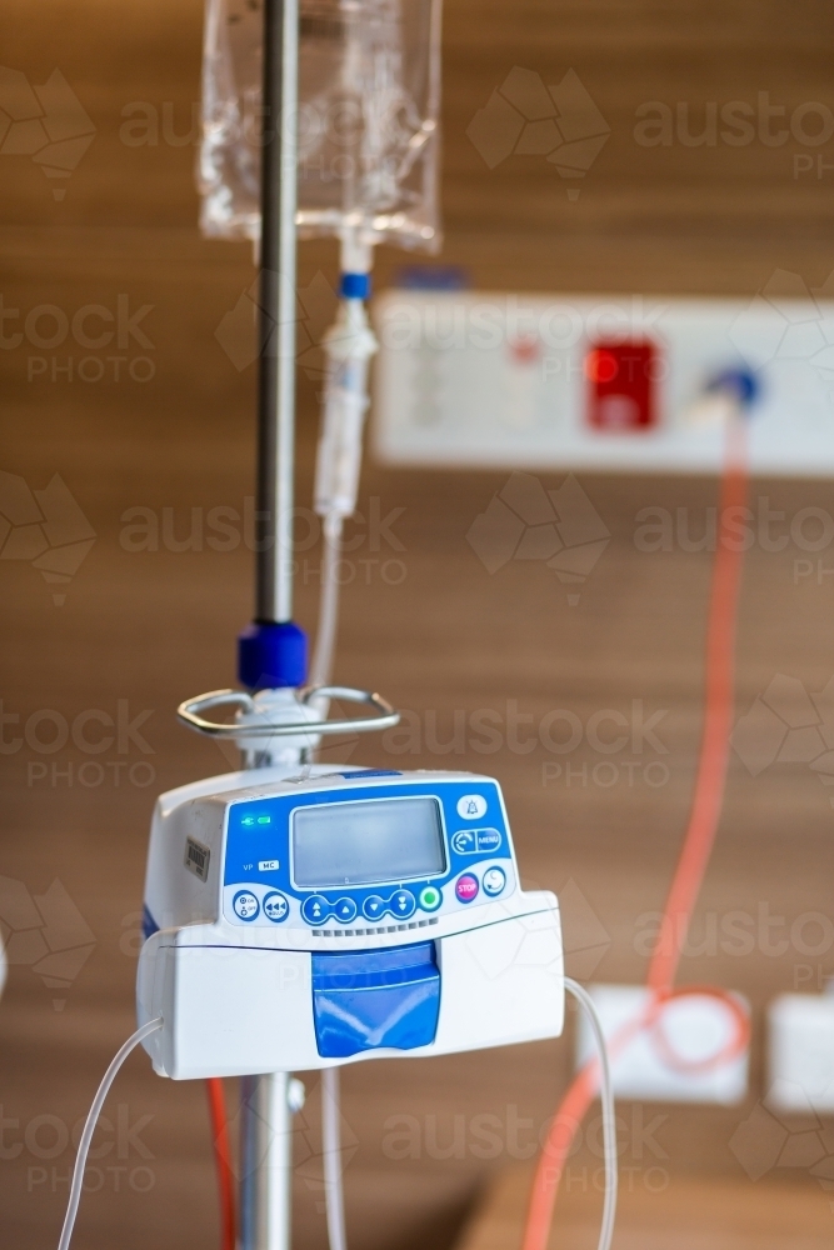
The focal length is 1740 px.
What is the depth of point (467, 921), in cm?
85.9
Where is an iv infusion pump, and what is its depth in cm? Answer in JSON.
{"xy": [340, 923], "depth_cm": 83.7}
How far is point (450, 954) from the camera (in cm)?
85.2
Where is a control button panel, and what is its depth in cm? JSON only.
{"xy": [366, 896], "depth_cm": 84.7}
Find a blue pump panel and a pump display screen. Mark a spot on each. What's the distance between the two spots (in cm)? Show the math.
Blue pump panel: pixel (375, 1000), depth ≈ 83.3 cm
Pump display screen: pixel (368, 843), depth ≈ 85.9 cm
Difference in the image plane ≈ 7.2 cm
Depth difference = 85.9 - 83.3 = 2.6 cm
Distance = √(difference in the image plane² + depth difference²) = √(7.2² + 2.6²) = 7.7 cm
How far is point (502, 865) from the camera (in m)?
0.88
